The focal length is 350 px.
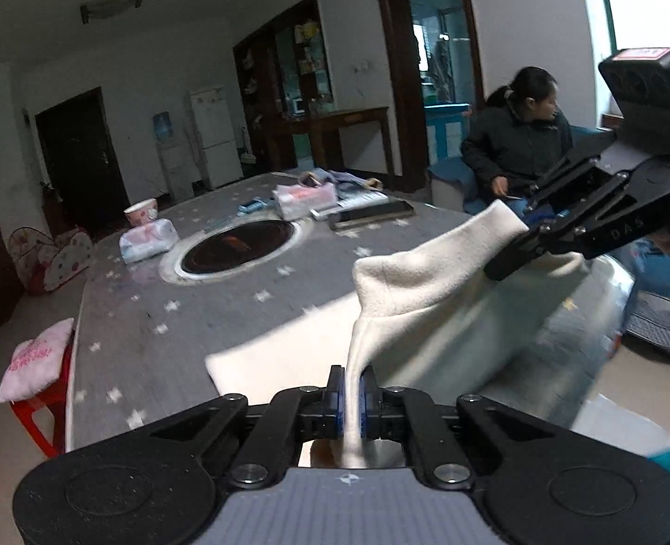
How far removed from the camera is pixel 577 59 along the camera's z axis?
127.7 centimetres

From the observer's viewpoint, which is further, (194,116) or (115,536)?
(194,116)

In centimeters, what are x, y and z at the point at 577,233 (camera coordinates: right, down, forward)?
(13.0, -2.3, 15.1)

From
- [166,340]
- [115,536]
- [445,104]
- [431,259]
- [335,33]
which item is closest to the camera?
[115,536]

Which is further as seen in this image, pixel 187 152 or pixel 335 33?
pixel 187 152

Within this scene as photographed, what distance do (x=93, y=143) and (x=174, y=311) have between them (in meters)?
4.709

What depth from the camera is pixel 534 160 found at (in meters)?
1.190

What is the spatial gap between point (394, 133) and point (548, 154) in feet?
5.668

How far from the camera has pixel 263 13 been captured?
340.9cm

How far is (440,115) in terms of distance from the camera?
10.171ft

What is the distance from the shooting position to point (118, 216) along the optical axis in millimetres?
4057

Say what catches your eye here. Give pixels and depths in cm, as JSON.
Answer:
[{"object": "phone", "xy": [372, 213], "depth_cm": 62.9}, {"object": "person", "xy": [522, 148], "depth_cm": 119.3}, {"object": "cream garment", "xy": [442, 288], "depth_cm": 16.6}, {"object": "tissue pack", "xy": [147, 240], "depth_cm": 67.3}, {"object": "round cooktop", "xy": [240, 253], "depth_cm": 61.6}, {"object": "grey star-patterned table", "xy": [163, 316], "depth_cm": 45.5}]

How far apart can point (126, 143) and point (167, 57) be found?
4.390 ft

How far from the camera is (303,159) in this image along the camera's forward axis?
451.1 centimetres

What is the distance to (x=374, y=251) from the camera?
1.686 ft

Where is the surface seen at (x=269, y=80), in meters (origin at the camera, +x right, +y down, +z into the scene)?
(-0.911, -2.607, 4.143)

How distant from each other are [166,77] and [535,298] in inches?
205.36

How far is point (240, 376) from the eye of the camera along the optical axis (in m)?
0.312
